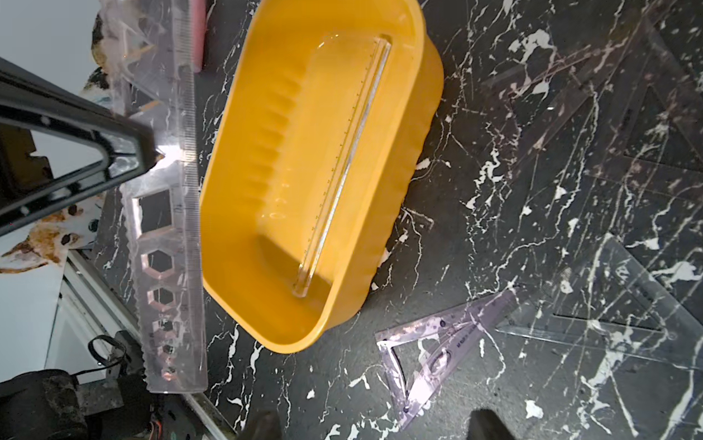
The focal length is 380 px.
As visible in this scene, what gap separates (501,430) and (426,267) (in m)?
0.202

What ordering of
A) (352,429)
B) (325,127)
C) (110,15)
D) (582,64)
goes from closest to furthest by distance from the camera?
(110,15)
(582,64)
(352,429)
(325,127)

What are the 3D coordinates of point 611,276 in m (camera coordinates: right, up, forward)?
(0.153, -0.031, 0.211)

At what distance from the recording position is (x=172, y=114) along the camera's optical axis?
0.166 m

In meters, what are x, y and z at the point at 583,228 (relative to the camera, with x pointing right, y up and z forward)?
(0.143, -0.005, 0.221)

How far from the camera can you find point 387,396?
0.967 ft

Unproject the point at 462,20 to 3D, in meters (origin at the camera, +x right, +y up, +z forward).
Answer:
(0.085, 0.140, 0.277)

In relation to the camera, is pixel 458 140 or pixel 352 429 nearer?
pixel 458 140

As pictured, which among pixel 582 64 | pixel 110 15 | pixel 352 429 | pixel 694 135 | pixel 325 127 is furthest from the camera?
pixel 325 127

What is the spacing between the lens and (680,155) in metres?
0.195

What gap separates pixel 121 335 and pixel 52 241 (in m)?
0.244

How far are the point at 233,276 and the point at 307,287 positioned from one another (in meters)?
0.066

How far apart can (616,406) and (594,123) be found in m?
0.155

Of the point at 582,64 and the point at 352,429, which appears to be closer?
the point at 582,64

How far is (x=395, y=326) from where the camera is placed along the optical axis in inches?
11.47

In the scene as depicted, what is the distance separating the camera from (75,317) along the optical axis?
635 mm

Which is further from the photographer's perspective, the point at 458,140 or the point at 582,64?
the point at 458,140

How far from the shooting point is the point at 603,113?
21.8 cm

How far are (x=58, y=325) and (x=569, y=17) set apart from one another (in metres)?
0.829

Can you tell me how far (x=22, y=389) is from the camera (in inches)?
15.01

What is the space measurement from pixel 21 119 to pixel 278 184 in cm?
22.9

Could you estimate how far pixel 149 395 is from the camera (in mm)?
461

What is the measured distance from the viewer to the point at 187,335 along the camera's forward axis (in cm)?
20.0
